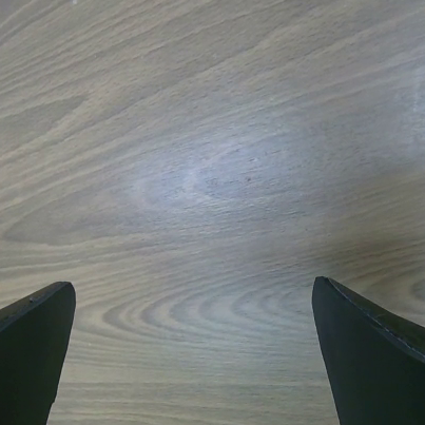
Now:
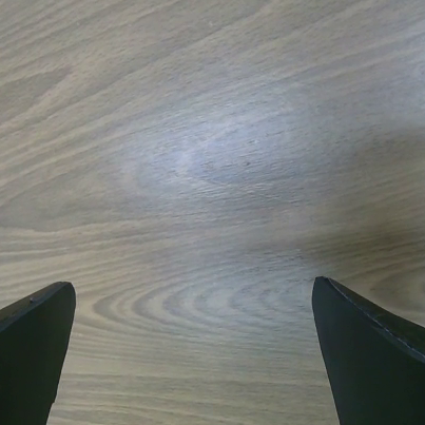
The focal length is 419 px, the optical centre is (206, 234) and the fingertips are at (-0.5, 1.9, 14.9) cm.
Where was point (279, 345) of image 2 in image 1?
[279, 348]
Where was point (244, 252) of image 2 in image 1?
[246, 261]
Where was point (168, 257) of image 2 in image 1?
[175, 267]
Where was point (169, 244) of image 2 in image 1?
[176, 254]
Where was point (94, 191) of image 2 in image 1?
[106, 207]
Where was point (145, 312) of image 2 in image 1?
[152, 320]
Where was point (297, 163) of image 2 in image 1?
[294, 179]
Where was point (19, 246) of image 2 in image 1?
[33, 259]
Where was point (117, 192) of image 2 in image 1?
[128, 207]
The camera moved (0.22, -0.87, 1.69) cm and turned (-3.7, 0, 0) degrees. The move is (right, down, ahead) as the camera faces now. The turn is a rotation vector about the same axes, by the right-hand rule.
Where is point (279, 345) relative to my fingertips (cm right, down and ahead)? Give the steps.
In image 1: (279, 348)
Lens distortion: small
Corrected for the turn = (279, 348) rotated by (3.7, 0, 0) degrees = (278, 319)
Shift in y = 319 − 345 = -26 px
Pixels from centre = 319 − 234 = 85 px
Depth = (focal length × move down − pixels from centre × move ahead) / shift = (419 × (-0.87) − 85 × 1.69) / (-26) = (-364.53 − 143.65) / (-26) = -508.18 / (-26) = 19.5 cm
Right of the camera = (x − centre x) × depth / focal length = (279 − 206) × 19.5 / 419 = 3.4 cm
Down from the camera = (y − centre y) × depth / focal length = (345 − 234) × 19.5 / 419 = 5.2 cm
From the fingertips = (right, down, depth) − fingertips = (3.4, 5.2, 19.5) − (-0.5, 1.9, 14.9) = (3.9, 3.3, 4.6) cm
Between the fingers? no
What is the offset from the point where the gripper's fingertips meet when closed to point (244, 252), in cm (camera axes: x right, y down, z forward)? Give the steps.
In image 1: (246, 261)
Lens distortion: small
Corrected for the turn = (246, 261) rotated by (3.7, 0, 0) degrees = (246, 234)
Shift in y = 234 − 252 = -18 px
Pixels from centre = 234 − 234 = 0 px
Depth = (focal length × move down − pixels from centre × move ahead) / shift = (419 × (-0.87) − 0 × 1.69) / (-18) = (-364.53 − 0) / (-18) = -364.53 / (-18) = 20.3 cm
Right of the camera = (x − centre x) × depth / focal length = (244 − 206) × 20.3 / 419 = 1.8 cm
Down from the camera = (y − centre y) × depth / focal length = (252 − 234) × 20.3 / 419 = 0.9 cm
From the fingertips = (right, down, depth) − fingertips = (1.8, 0.9, 20.3) − (-0.5, 1.9, 14.9) = (2.3, -1.0, 5.4) cm
Between the fingers? no
